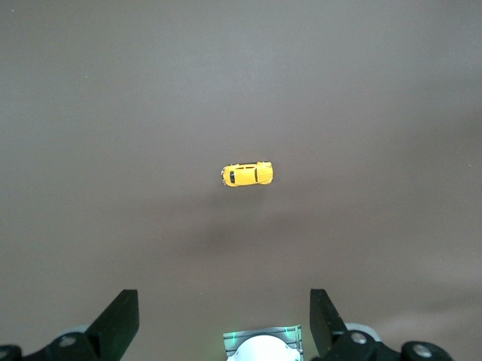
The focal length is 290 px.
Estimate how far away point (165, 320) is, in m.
0.706
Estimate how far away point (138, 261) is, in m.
0.671
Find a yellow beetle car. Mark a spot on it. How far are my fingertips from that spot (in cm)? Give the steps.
Where the fingertips would meet: pixel (225, 294), depth ≈ 16.4 cm
Yellow beetle car: pixel (257, 172), depth ≈ 60.5 cm
Ahead = object depth - fingertip depth = 60.5 - 16.4 = 44.1 cm
Right of the fingertips ≈ 3.9 cm
Down from the fingertips ≈ -8.5 cm
Distance = √(ahead² + right² + down²) = √(44.1² + 3.9² + (-8.5)²) = 45.1 cm
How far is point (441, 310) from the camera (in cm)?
72.8
